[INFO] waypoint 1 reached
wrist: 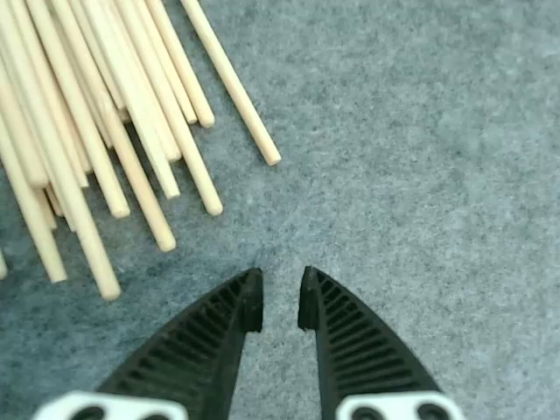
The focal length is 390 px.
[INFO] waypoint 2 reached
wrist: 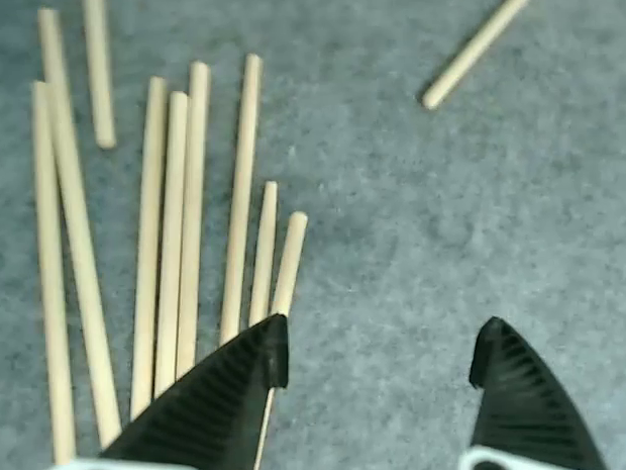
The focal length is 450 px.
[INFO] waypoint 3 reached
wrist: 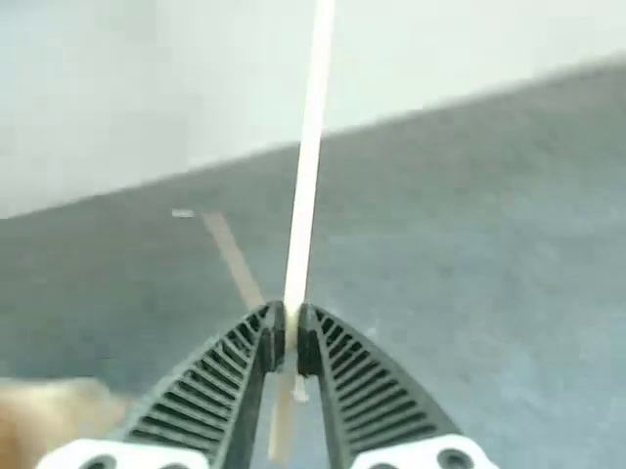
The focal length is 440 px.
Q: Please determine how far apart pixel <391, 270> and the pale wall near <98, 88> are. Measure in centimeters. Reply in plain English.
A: The distance of pixel <391, 270> from the pale wall near <98, 88> is about 33.4 cm.
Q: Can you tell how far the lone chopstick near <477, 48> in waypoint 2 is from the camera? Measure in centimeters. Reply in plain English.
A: From where the picture was taken, the lone chopstick near <477, 48> in waypoint 2 is about 17.7 cm away.
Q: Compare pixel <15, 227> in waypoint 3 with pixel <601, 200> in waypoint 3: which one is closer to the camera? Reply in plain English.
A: Checking pixel <15, 227> in waypoint 3 against pixel <601, 200> in waypoint 3, the one with less depth is pixel <601, 200> in waypoint 3.
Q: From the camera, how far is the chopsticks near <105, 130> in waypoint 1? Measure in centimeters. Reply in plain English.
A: The estimated depth of the chopsticks near <105, 130> in waypoint 1 from the camera is 13.0 cm.
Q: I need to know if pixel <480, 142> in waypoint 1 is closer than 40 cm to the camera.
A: Yes.
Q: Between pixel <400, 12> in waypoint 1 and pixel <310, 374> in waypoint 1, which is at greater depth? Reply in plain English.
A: Seen from the camera, of pixel <400, 12> in waypoint 1 and pixel <310, 374> in waypoint 1 the further one is pixel <400, 12> in waypoint 1.
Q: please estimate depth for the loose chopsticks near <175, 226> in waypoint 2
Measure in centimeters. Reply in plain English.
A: The loose chopsticks near <175, 226> in waypoint 2 has a depth from the camera of 14.9 cm.
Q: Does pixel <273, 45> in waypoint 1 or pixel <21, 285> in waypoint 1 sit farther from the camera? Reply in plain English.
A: Out of pixel <273, 45> in waypoint 1 and pixel <21, 285> in waypoint 1, the one further from the camera is pixel <273, 45> in waypoint 1.
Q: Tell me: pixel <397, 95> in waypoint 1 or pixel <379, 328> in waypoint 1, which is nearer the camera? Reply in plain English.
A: Comparing pixel <397, 95> in waypoint 1 with pixel <379, 328> in waypoint 1, the nearer to the camera is pixel <379, 328> in waypoint 1.
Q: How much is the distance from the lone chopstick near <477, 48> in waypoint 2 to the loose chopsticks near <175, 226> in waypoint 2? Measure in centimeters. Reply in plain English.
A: The direct distance between the lone chopstick near <477, 48> in waypoint 2 and the loose chopsticks near <175, 226> in waypoint 2 works out to 13.2 cm.
